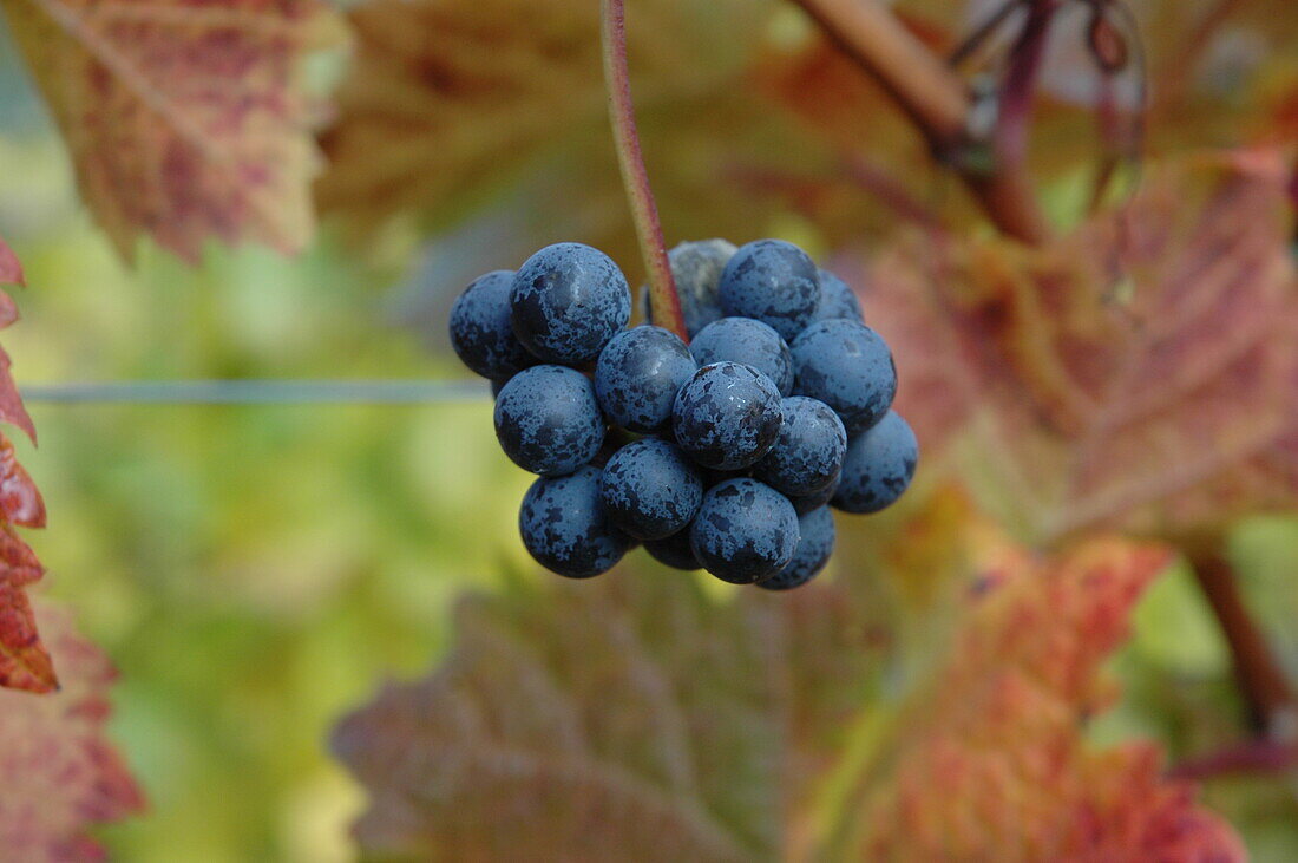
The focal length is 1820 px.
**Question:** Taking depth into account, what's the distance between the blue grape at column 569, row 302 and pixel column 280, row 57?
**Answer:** 119 millimetres

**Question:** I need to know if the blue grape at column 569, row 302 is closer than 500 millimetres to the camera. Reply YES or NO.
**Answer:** YES

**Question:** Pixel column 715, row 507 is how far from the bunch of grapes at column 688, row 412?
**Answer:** 13 millimetres

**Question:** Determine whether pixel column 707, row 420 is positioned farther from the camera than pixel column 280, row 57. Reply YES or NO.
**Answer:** NO

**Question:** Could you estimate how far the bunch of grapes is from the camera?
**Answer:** 203 millimetres

